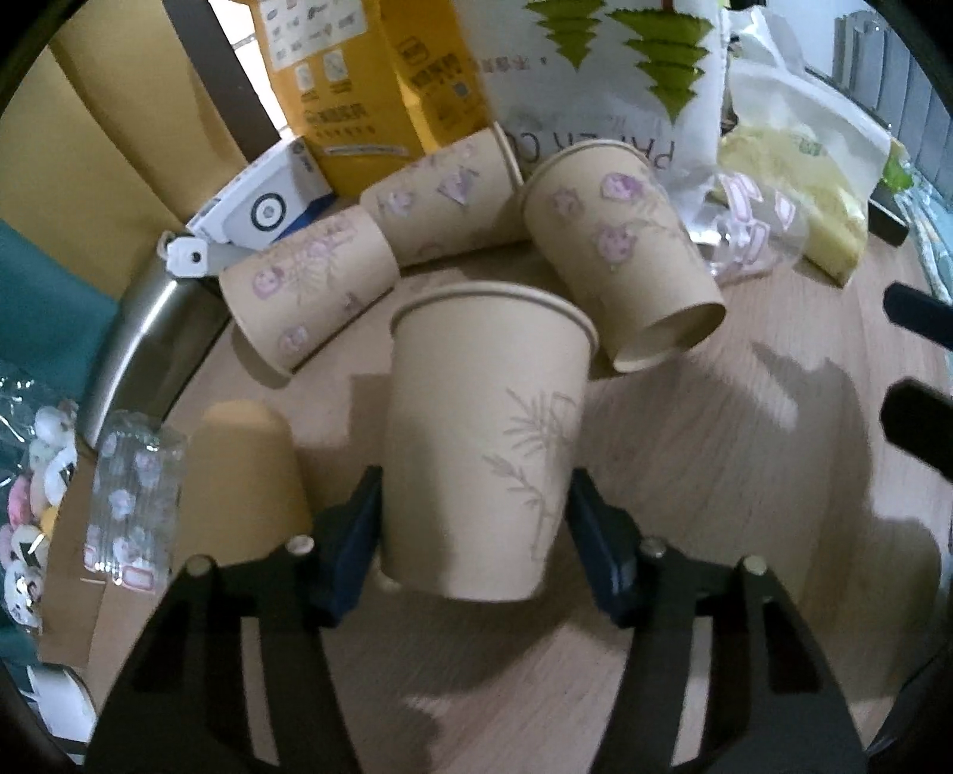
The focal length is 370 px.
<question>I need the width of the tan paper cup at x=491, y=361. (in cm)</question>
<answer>Roughly 5.4 cm.</answer>
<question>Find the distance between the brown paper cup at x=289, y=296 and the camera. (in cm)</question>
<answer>The camera is 15.3 cm from the brown paper cup at x=289, y=296.</answer>
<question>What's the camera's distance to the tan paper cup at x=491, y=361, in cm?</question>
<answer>9.3 cm or so.</answer>
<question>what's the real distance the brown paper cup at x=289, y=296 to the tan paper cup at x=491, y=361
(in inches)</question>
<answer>4.5 in</answer>
